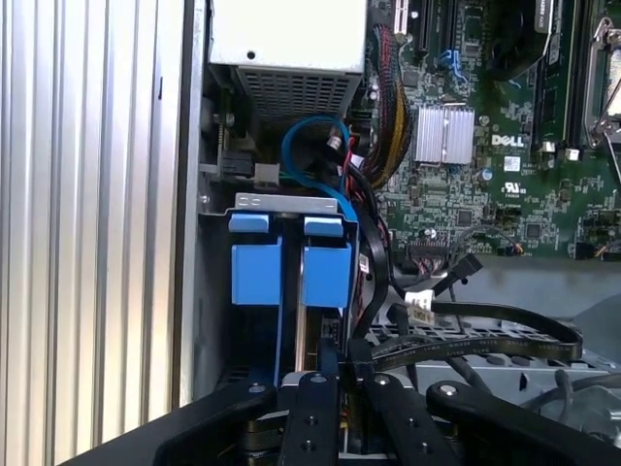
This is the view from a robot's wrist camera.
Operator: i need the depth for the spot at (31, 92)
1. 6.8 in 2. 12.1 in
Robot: 2
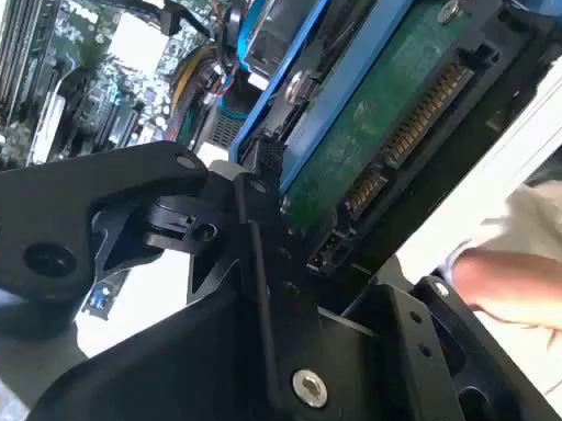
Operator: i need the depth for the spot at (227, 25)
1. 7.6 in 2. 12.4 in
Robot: 2
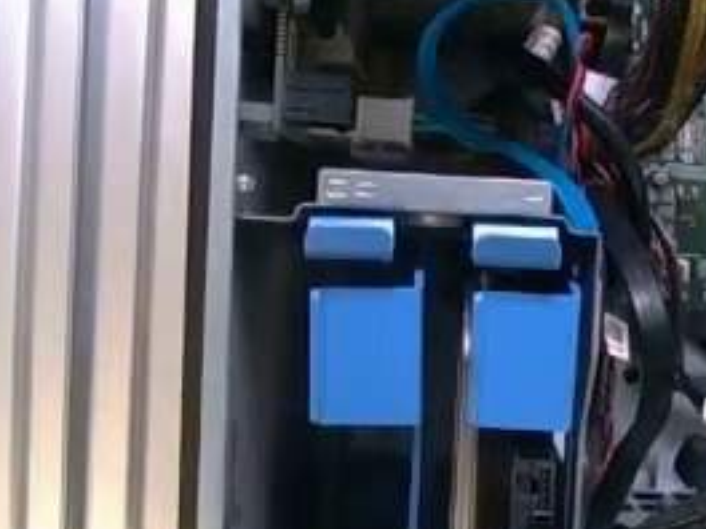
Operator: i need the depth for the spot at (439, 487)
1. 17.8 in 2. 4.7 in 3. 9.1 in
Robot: 3
